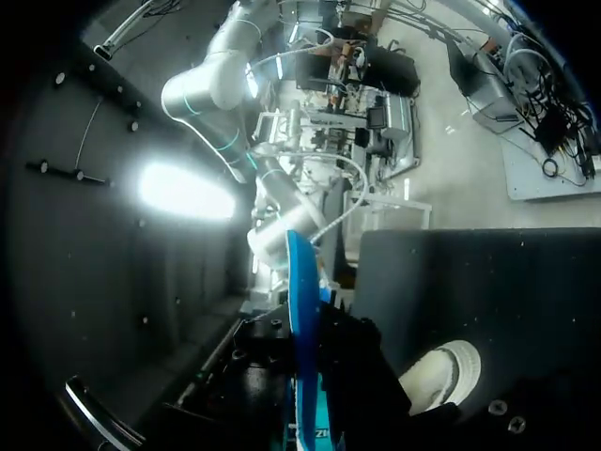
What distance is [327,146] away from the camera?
3.580 metres

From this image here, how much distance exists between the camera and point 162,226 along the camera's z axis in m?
2.610

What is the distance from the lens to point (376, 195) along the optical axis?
130.1 centimetres

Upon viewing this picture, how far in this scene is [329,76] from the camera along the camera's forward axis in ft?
5.160

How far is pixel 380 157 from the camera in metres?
2.086

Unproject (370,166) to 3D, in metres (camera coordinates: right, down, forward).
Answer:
(1.007, -1.017, 2.890)

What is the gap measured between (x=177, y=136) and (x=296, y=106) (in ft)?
7.549

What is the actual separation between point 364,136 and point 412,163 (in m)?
0.816

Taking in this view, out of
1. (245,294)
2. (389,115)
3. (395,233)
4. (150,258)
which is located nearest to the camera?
(395,233)

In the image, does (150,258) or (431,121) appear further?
(150,258)

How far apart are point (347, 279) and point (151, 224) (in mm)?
2866

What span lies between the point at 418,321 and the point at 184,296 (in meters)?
4.101

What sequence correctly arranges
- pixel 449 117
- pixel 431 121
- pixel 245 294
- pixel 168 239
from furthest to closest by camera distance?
pixel 245 294
pixel 168 239
pixel 431 121
pixel 449 117

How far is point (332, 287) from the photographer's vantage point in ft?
4.553

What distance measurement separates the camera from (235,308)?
17.273ft

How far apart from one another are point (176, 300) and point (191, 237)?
1274 mm

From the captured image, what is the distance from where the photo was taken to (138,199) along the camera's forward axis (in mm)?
2011

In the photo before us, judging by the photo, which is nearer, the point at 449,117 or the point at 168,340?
the point at 449,117

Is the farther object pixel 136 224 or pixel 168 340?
pixel 168 340

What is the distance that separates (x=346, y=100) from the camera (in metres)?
3.702

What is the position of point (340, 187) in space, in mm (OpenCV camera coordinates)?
(234, -302, 1325)

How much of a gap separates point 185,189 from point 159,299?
6.211 feet

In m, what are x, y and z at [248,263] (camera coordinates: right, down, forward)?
(-1.723, 0.952, 5.700)
